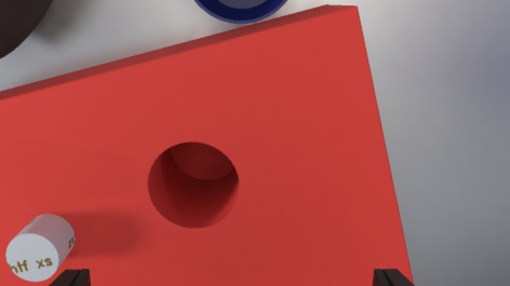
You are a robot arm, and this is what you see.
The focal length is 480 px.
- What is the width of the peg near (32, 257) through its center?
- 2 centimetres
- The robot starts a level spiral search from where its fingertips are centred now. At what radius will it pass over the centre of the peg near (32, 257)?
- 7 centimetres
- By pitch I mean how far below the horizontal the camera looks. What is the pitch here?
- 73°
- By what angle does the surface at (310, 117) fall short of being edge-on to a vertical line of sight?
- 90°
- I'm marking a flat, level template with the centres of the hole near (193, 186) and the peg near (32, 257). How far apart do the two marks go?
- 6 centimetres
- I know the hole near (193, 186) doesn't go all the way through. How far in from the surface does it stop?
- 5 centimetres
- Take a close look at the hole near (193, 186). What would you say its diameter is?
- 3 centimetres
